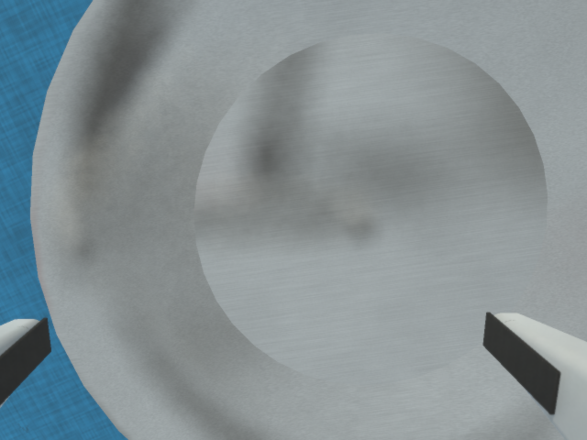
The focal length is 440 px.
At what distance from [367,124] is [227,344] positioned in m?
0.10

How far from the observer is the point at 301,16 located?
0.500 ft

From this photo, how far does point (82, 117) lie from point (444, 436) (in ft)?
0.58

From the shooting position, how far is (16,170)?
16.1 centimetres

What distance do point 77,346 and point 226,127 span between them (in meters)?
0.09

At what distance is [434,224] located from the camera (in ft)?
0.56

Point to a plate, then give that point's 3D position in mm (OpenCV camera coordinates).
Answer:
(347, 208), at (20, -4, 167)

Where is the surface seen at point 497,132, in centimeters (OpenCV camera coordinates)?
(7.5, -3.2, 16.6)

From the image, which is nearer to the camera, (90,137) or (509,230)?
(90,137)

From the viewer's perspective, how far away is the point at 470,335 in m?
0.18

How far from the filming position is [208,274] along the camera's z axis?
16.7cm

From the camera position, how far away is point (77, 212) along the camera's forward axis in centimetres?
14.6

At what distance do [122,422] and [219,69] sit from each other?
0.13m

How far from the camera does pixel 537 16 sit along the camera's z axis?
15.3 cm

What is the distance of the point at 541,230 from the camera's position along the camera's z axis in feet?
0.57

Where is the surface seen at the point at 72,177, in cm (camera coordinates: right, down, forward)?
(-7.3, -1.4, 14.3)
